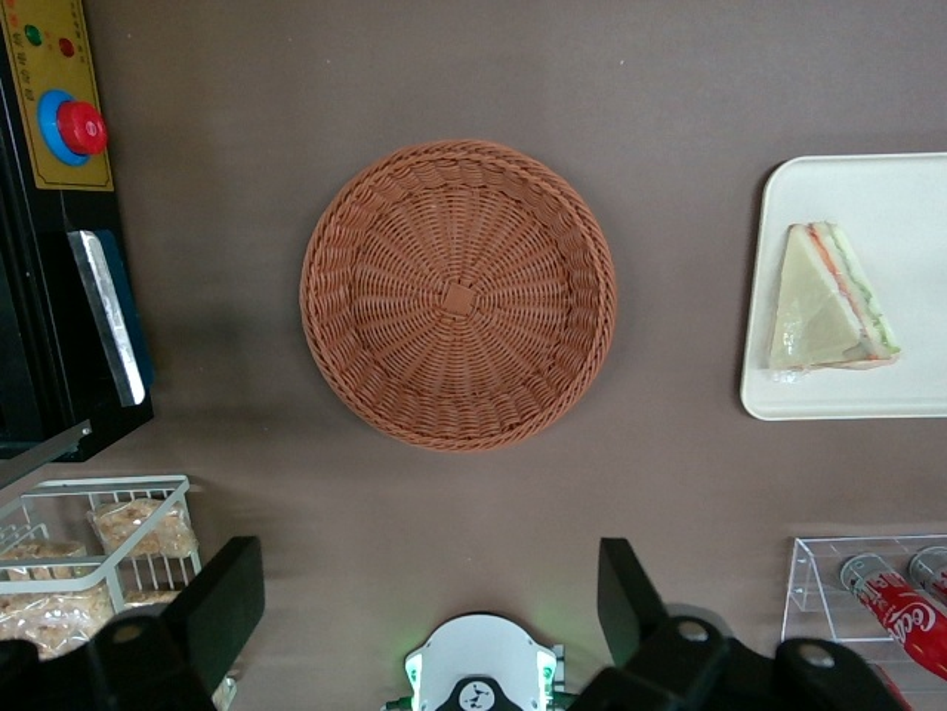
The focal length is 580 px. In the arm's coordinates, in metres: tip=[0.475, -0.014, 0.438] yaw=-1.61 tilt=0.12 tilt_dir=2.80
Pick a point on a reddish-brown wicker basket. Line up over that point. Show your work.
Reddish-brown wicker basket: pixel (459, 288)
Where the gripper would land: (477, 298)
Error right in the image ≈ -0.017 m
Error up in the image ≈ 0.010 m
Image right, in the arm's axes = (cos(yaw), sin(yaw)) = (cos(-1.61), sin(-1.61)) = (-0.039, -0.999)
Image up, in the arm's axes = (-sin(yaw), cos(yaw)) = (0.999, -0.039)
Move = error right × image right + error up × image up = -0.017 × (-0.039, -0.999) + 0.010 × (0.999, -0.039) = (0.011, 0.017) m
Goal = tip + move = (0.475, -0.014) + (0.011, 0.017) = (0.486, 0.003) m
Distance to move = √(0.011² + 0.017²) = 0.02025 m
Lined up before moving (within 0.02 m)? 0.02025 ≥ 0.02, so no
